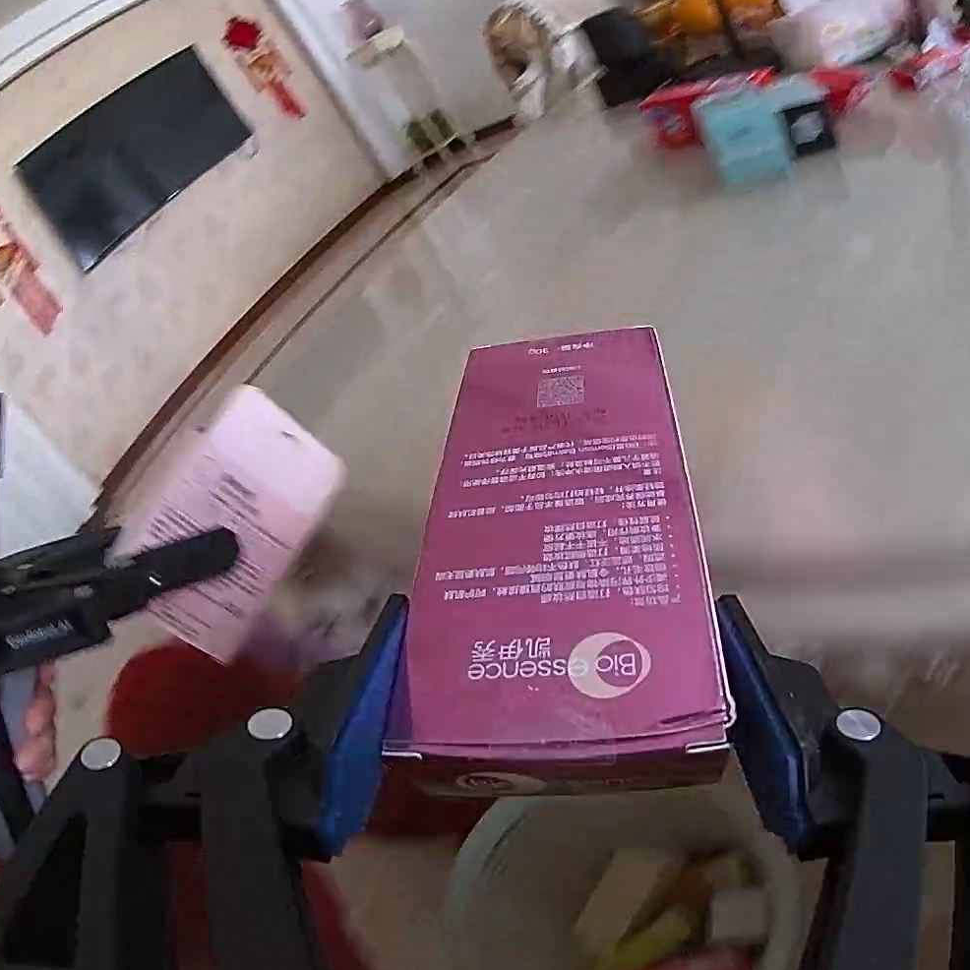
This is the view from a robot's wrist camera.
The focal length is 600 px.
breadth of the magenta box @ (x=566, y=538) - 5.4 cm.
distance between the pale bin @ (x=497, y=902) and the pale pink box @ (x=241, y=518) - 36.5 cm.
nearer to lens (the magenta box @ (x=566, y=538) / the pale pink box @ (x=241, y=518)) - The magenta box.
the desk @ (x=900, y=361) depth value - 20.3 cm.
